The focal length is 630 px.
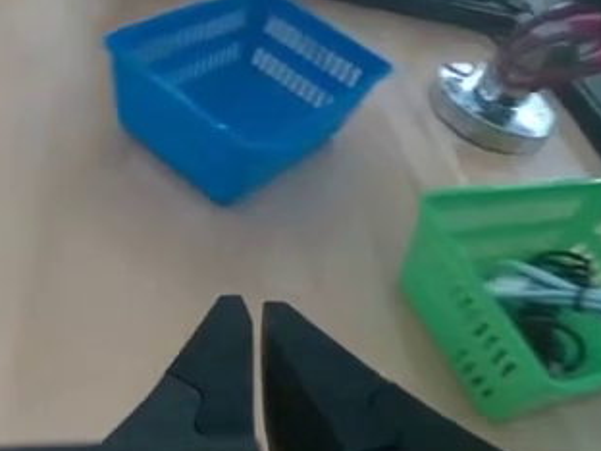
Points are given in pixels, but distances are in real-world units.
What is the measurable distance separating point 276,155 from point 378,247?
0.083 metres

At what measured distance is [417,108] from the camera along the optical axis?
501mm

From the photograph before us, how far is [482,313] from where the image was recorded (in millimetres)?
295

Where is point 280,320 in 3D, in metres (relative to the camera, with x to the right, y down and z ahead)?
(-0.003, 0.015, 0.097)

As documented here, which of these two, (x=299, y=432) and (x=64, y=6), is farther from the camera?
(x=64, y=6)

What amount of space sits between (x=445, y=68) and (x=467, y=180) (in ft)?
0.396

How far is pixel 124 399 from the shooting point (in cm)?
25.1

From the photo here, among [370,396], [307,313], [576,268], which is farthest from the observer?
[576,268]

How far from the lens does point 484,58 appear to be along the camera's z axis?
0.604m

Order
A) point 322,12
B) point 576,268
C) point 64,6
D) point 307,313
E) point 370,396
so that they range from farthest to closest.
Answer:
point 322,12 → point 64,6 → point 576,268 → point 307,313 → point 370,396

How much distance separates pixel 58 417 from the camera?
0.773 ft

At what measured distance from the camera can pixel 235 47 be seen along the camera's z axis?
0.438 metres

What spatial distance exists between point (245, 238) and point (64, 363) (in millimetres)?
124

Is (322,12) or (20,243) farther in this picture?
(322,12)

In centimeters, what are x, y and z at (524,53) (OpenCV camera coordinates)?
(16.1, -12.6, 48.3)

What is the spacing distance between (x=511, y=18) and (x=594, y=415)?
0.422m

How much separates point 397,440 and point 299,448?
0.060 ft

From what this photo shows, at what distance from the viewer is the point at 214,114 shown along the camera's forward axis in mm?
409

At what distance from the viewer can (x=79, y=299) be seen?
27.6 centimetres

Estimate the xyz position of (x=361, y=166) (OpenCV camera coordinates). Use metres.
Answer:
(0.038, -0.039, 0.424)

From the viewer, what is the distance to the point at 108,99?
0.383 meters

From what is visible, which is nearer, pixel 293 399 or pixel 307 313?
pixel 293 399

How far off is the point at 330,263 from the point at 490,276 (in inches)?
4.07
